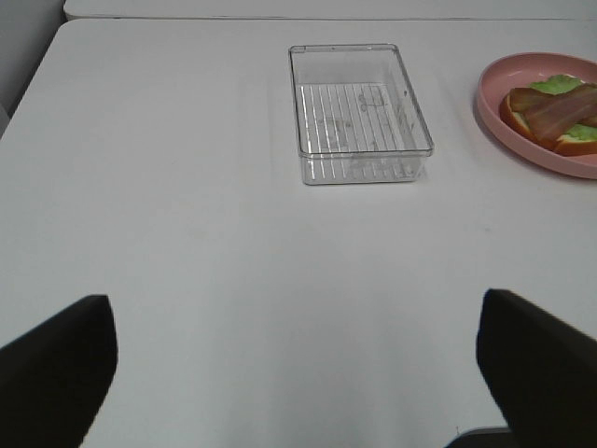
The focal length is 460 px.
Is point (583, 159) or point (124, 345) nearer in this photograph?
point (124, 345)

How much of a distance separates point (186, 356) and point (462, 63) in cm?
51.3

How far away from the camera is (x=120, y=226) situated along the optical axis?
437 millimetres

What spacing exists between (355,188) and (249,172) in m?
0.114

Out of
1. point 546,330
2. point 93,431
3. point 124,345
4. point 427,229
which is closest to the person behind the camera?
point 546,330

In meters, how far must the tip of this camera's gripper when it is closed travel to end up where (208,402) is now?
0.253

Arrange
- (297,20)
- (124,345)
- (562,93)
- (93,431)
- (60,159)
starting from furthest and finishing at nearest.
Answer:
(297,20), (562,93), (60,159), (124,345), (93,431)

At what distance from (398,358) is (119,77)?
46.9cm

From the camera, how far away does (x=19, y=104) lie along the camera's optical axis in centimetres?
58.5

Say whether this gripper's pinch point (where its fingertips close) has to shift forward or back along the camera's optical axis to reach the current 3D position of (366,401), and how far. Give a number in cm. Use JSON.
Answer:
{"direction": "forward", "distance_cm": 22.0}

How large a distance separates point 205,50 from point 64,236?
0.326 m

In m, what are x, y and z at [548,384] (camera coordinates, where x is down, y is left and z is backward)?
(0.036, -0.050, -0.093)

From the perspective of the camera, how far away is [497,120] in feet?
1.691

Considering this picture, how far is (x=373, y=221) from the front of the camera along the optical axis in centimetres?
45.3

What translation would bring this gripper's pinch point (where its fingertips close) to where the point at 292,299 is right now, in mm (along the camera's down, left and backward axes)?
(50, 4, -273)

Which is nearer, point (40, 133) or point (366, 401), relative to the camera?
point (366, 401)

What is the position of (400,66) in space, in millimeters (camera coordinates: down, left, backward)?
(-160, -121, -541)

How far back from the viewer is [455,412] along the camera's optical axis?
339mm

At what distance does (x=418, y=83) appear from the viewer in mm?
599

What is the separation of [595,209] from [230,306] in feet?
1.236

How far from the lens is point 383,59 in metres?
0.573

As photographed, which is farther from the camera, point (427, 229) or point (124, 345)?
point (427, 229)

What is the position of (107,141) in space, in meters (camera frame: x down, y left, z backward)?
(-0.069, 0.209, -0.511)

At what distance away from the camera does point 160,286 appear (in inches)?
15.68

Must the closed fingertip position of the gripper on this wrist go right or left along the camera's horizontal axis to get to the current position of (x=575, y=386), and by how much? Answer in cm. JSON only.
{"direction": "right", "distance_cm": 5.1}

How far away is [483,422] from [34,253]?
1.292 ft

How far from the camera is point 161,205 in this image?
17.95 inches
